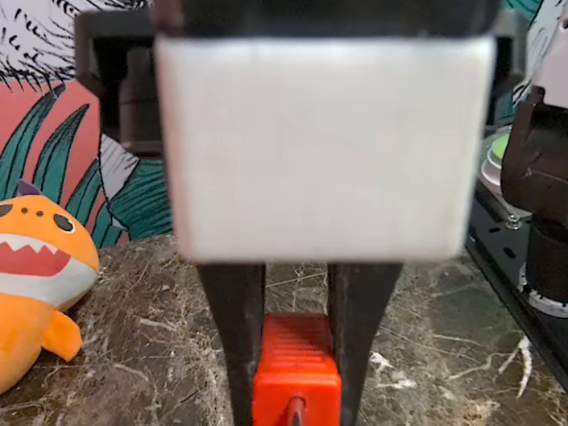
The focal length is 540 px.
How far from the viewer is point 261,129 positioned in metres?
0.067

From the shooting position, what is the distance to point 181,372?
0.431 metres

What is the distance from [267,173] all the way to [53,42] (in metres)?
0.592

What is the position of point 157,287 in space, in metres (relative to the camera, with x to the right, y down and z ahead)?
(-0.125, 0.073, 0.537)

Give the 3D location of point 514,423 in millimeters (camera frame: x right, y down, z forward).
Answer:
(152, 130, 339)

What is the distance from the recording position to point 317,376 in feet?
0.399

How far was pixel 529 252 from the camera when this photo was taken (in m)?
0.404

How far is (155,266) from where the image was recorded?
0.567 meters

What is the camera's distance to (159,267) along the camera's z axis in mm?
566

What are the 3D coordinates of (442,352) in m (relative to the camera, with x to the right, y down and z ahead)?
(0.121, 0.101, 0.403)

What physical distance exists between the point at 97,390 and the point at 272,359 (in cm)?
35.3

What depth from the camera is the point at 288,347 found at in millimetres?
135

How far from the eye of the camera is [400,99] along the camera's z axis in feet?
0.213

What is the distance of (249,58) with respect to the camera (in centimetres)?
6.4
